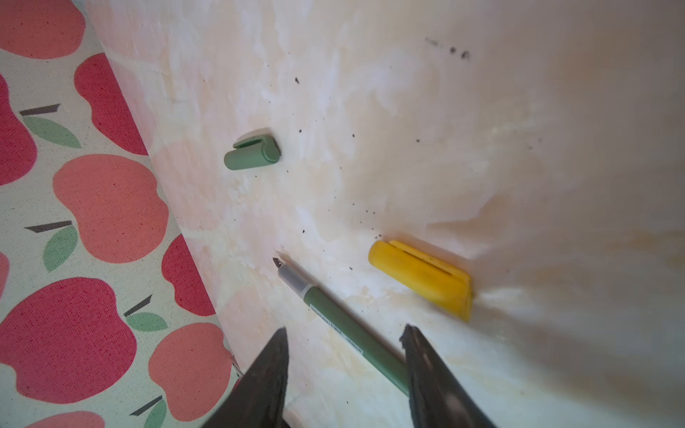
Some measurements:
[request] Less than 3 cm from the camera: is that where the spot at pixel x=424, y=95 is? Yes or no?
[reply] No.
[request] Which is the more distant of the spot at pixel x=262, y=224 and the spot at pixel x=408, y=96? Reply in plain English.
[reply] The spot at pixel x=262, y=224 lies farther out.
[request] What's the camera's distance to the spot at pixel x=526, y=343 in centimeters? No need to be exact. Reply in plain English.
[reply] Looks like 8 cm.
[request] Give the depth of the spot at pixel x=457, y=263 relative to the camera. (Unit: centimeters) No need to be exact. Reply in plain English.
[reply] Estimated at 9 cm.
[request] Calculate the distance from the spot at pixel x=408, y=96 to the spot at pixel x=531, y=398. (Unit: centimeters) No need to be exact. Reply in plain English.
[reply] Straight line: 11 cm.
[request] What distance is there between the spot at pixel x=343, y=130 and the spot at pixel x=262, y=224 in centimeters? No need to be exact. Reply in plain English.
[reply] approx 12 cm
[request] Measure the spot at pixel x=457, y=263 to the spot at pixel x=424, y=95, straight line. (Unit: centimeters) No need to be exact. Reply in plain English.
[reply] That's roughly 6 cm.
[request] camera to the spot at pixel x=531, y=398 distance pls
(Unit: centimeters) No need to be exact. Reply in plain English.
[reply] 8 cm or so.
